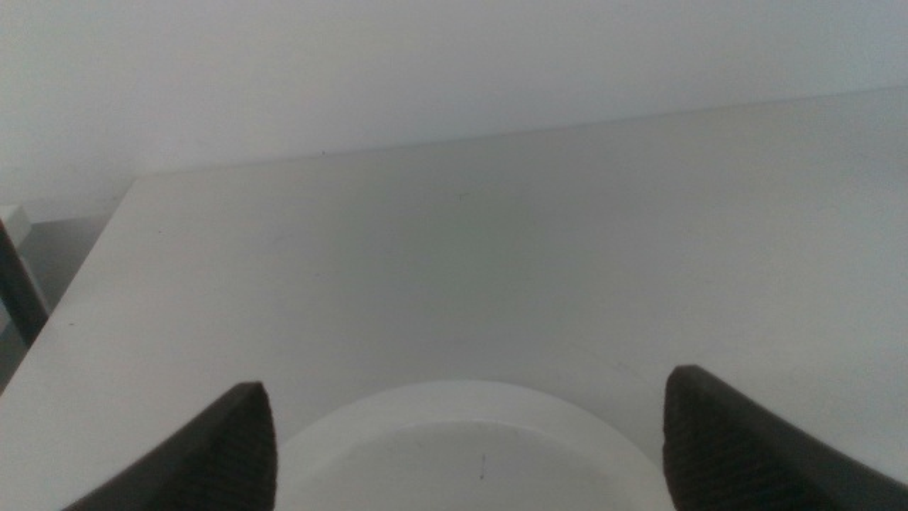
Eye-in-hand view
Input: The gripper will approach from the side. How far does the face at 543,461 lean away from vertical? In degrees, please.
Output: Approximately 88°.
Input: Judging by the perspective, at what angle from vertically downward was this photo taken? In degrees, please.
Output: Approximately 59°.
